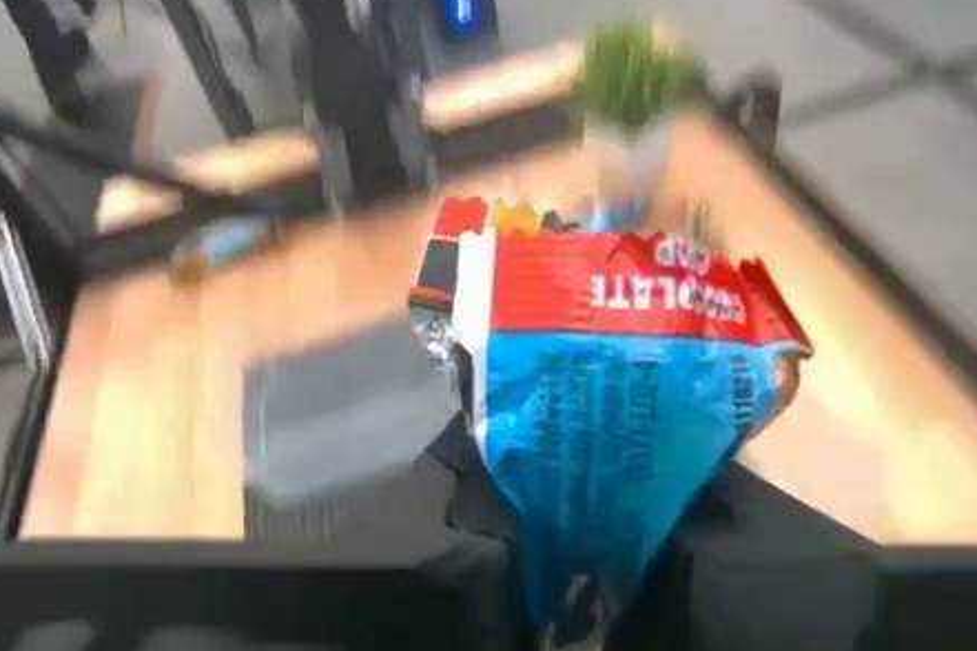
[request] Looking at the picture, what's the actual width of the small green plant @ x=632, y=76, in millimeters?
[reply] Close to 91 mm.
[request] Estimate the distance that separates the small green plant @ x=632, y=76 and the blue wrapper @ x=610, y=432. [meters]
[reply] Somewhere around 0.62 m.
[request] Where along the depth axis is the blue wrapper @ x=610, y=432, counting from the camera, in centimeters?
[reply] About 7 cm.
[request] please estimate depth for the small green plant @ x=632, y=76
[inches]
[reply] I'd say 25 in.
